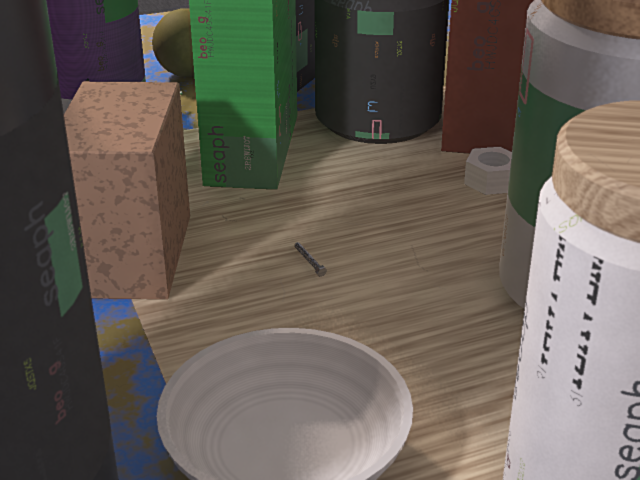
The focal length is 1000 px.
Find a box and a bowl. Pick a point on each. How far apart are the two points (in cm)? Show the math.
Box: at (129, 185), depth ≈ 40.4 cm
Bowl: at (285, 409), depth ≈ 36.8 cm
Gap in the image plane ≈ 10.6 cm
Depth gap = 40.4 − 36.8 = 3.6 cm
Total distance = √(gap in the image plane² + depth gap²) = √(10.6² + 3.6²) = 11.2 cm
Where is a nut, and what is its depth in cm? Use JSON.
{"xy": [488, 170], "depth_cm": 50.5}
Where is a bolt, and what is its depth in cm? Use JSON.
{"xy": [311, 260], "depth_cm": 45.4}
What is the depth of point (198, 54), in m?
0.481
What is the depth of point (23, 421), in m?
0.256
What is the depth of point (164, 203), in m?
0.422
